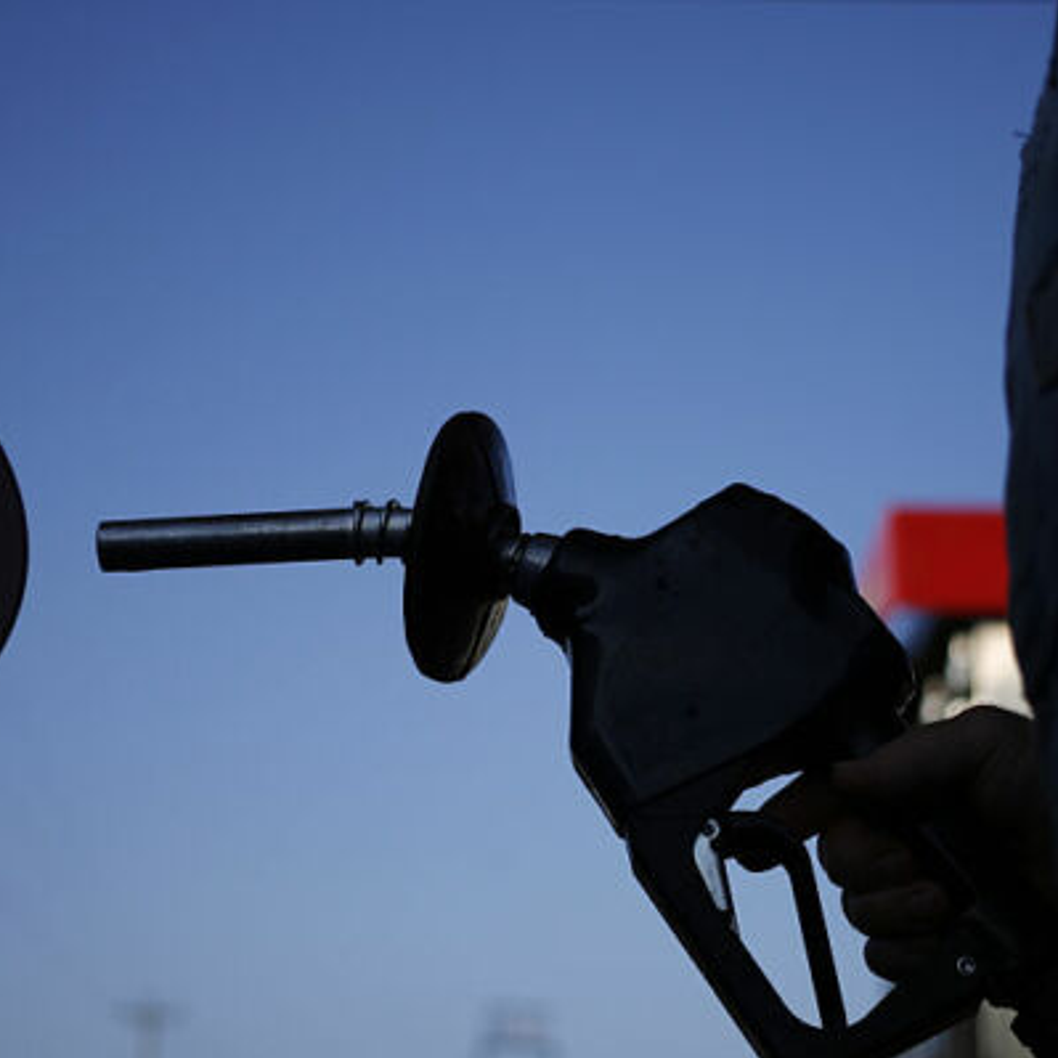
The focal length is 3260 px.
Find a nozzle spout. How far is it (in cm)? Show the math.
Location: (255, 539)
Opposite edges: (99, 547), (412, 526)
Size in pixels = sqrt((412 - 99)^2 + (547 - 526)^2) = 314 px
Actual size ≈ 12.5 cm
Distance from the camera = focal length * actual size / size in pixels = 3260 * 12.5 / 314 = 129.8 cm
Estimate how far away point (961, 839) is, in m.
1.243
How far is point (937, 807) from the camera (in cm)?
124.0
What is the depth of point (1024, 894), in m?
1.243
